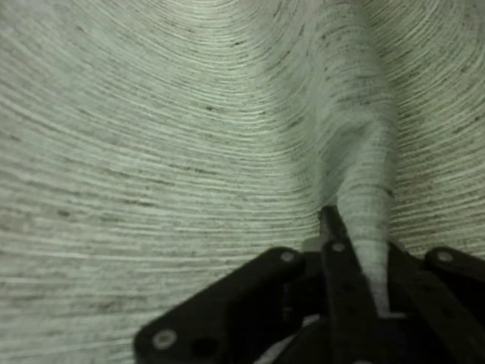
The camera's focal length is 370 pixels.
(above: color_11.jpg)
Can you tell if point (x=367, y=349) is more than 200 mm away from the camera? no
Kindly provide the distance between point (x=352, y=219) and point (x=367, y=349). around 76 mm
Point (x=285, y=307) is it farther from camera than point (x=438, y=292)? yes
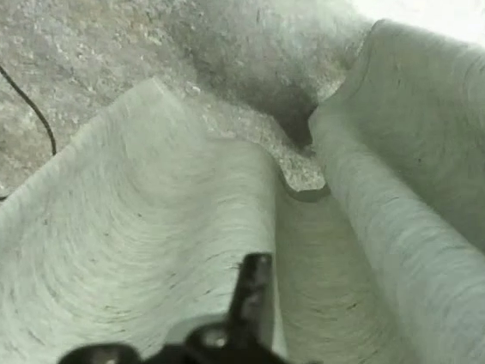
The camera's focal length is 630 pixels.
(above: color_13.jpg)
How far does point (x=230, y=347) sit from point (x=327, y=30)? around 1187 mm
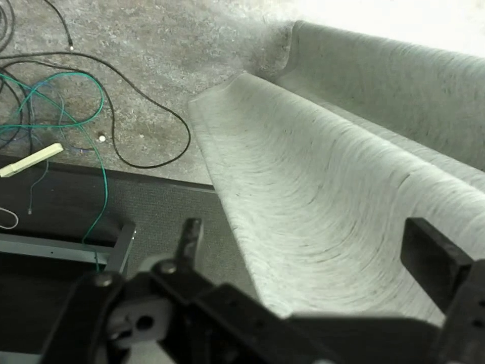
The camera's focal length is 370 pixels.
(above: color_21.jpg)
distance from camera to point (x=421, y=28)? around 1363 mm
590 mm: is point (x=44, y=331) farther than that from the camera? yes
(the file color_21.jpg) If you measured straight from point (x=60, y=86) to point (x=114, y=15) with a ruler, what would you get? around 323 mm
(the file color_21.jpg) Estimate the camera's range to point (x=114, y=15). around 1269 mm
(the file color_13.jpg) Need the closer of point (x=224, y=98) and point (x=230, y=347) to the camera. point (x=230, y=347)
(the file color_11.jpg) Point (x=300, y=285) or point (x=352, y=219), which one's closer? point (x=300, y=285)
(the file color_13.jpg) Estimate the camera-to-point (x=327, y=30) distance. around 1241 mm
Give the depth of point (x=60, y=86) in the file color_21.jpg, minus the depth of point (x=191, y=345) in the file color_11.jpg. 1254 mm
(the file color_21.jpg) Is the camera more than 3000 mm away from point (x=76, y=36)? no
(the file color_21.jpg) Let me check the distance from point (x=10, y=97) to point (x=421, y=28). around 1517 mm
